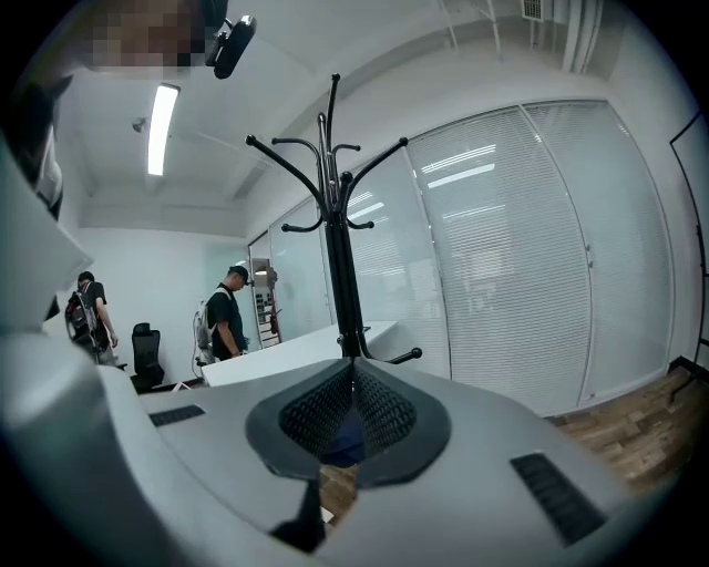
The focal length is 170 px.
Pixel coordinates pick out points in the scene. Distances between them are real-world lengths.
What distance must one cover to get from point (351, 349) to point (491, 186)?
1315mm

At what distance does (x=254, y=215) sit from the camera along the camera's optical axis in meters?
2.660

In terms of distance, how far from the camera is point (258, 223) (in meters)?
2.557

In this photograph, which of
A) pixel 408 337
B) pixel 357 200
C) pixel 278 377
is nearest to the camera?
pixel 278 377

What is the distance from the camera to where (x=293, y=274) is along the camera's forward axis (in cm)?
201.6

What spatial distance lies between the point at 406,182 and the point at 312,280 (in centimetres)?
132.7

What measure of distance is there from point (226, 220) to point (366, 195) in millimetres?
2877

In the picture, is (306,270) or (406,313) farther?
(306,270)

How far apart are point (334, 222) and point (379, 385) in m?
0.321

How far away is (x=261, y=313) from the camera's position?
9.424 feet

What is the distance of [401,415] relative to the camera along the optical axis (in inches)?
2.43

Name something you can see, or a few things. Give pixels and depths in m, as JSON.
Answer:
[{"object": "rack", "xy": [338, 255], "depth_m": 0.337}]

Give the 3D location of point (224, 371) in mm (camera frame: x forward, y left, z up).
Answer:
(585, 594, -413)

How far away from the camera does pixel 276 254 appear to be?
2239 mm

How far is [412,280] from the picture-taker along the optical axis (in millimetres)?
1224

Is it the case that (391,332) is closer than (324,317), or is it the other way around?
(391,332)

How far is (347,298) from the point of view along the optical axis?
13.09 inches

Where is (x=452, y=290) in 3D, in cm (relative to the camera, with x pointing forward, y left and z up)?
(106.7, -66.8, -7.4)
